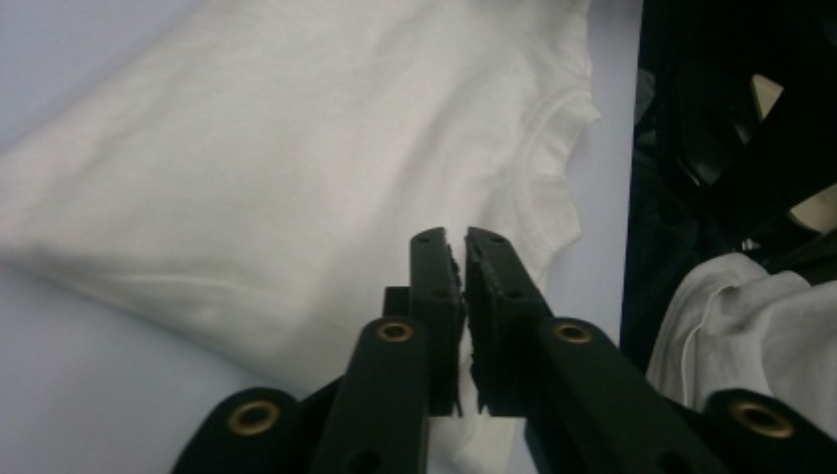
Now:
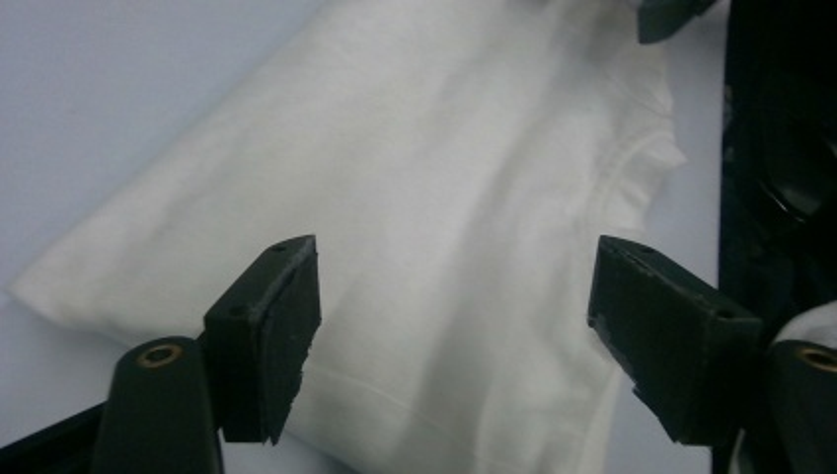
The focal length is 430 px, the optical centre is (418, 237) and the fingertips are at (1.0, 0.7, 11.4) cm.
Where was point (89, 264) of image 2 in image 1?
[16, 193]
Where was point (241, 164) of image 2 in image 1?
[175, 104]
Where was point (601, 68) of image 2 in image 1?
[528, 32]
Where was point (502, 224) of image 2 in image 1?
[435, 168]
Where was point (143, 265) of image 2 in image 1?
[74, 195]
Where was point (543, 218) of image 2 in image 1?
[473, 164]
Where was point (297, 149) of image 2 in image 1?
[233, 92]
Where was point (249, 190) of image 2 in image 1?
[184, 129]
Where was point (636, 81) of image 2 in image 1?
[560, 47]
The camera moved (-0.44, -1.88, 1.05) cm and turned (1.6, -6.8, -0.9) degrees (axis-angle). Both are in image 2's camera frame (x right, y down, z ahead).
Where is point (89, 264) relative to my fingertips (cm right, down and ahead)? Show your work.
Match in image 1: (16, 193)
Lens distortion: small
Without the rotation = (16, 193) rotated by (-1.6, 6.8, 0.9) degrees = (104, 203)
Parallax in y = 203 - 264 = -61 px
Pixels from centre = 203 - 237 = -34 px
Depth = (focal length · move down - pixels from centre · move ahead) / parallax = (430 · (-1.88) - (-34) · 1.05) / (-61) = (-808.4 - (-35.7)) / (-61) = -772.7 / (-61) = 12.7 cm
Right of the camera = (x - centre x) · depth / focal length = (89 - 418) · 12.7 / 430 = -9.7 cm
Down from the camera = (y - centre y) · depth / focal length = (264 - 237) · 12.7 / 430 = 0.8 cm
From the fingertips = (right, down, depth) - fingertips = (-9.7, 0.8, 12.7) - (1.0, 0.7, 11.4) = (-10.7, 0.1, 1.3) cm
Between the fingers? no
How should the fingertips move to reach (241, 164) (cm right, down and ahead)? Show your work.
Match in image 1: (175, 104)
Lens distortion: small
Without the rotation = (175, 104) rotated by (-1.6, 6.8, 0.9) degrees = (242, 121)
Parallax in y = 121 - 164 = -43 px
Pixels from centre = 121 - 237 = -116 px
Depth = (focal length · move down - pixels from centre · move ahead) / parallax = (430 · (-1.88) - (-116) · 1.05) / (-43) = (-808.4 - (-121.8)) / (-43) = -686.6 / (-43) = 16.0 cm
Right of the camera = (x - centre x) · depth / focal length = (241 - 418) · 16.0 / 430 = -6.6 cm
Down from the camera = (y - centre y) · depth / focal length = (164 - 237) · 16.0 / 430 = -2.7 cm
From the fingertips = (right, down, depth) - fingertips = (-6.6, -2.7, 16.0) - (1.0, 0.7, 11.4) = (-7.6, -3.4, 4.6) cm
Between the fingers? no
